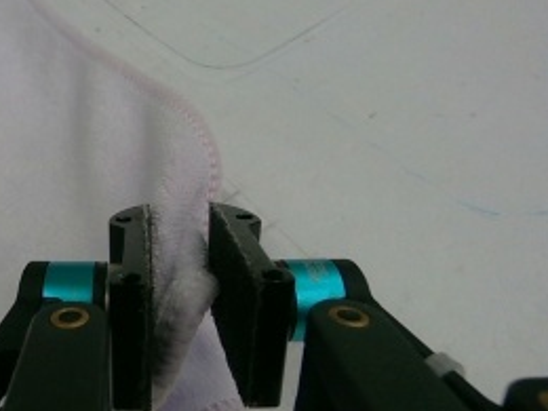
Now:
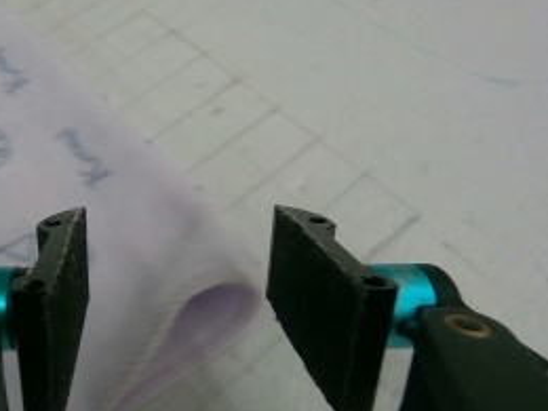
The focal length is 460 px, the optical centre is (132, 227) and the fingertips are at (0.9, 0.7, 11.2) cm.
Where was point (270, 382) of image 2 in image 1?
out of view
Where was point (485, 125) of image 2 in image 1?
[466, 256]
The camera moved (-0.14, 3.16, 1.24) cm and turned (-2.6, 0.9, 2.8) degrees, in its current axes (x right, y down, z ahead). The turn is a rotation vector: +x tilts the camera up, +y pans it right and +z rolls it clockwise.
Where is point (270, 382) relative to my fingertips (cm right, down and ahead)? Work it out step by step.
Same point in image 1: out of view, so can't triangulate
Depth by eye ≈ 11.9 cm
Right of the camera = (x - centre x) × depth / focal length = (270 - 132) × 11.9 / 460 = 3.6 cm
Down from the camera = (y - centre y) × depth / focal length = (382 - 227) × 11.9 / 460 = 4.0 cm
Offset = (right, down, depth) - fingertips = (3.6, 4.0, 11.9) - (0.9, 0.7, 11.2) = (2.7, 3.3, 0.7) cm
If I closed now, would that point be between the fingertips? no
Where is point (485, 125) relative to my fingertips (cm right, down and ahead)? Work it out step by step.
Same point in image 1: (466, 256)
Lens distortion: small
With the camera's turn undone = (466, 256) rotated by (2.6, -0.9, -2.8) degrees = (455, 219)
Shift in y = 219 - 125 = 94 px
Pixels from centre = 219 - 227 = -8 px
Depth = (focal length × move down - pixels from centre × move ahead) / shift = (460 × 3.16 - (-8) × 1.24) / 94 = (1453.6 - (-9.92)) / 94 = 1463.52 / 94 = 15.6 cm
Right of the camera ≈ 12.2 cm
Down from the camera ≈ -3.5 cm
Offset = (right, down, depth) - fingertips = (12.2, -3.5, 15.6) - (0.9, 0.7, 11.2) = (11.3, -4.2, 4.4) cm
If I closed now, would that point be between the fingertips? no
